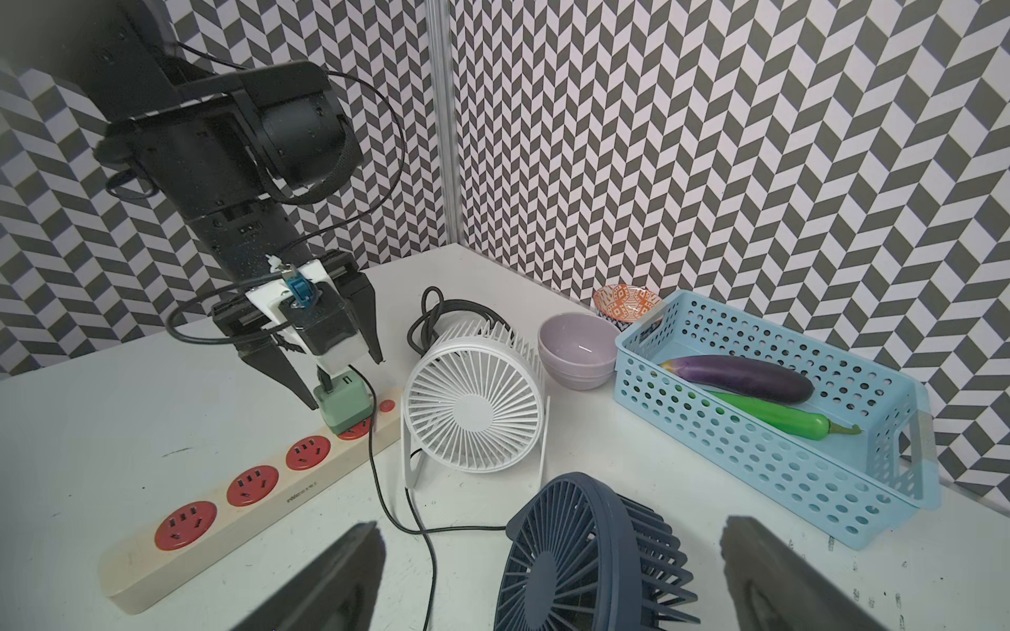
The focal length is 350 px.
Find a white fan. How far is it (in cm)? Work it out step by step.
Position in the image: (473, 404)
Endpoints: (403, 410), (543, 384)
Apparent size = sqrt((543 - 403)**2 + (410 - 384)**2) = 142 px
Actual size ~ 12.8 cm
Distance = focal length * actual size / apparent size = 350 * 12.8 / 142 = 31.5 cm
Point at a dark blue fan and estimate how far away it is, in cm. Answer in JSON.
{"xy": [584, 557], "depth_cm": 19.1}
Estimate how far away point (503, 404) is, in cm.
31.0
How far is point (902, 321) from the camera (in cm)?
38.5
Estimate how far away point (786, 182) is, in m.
0.41
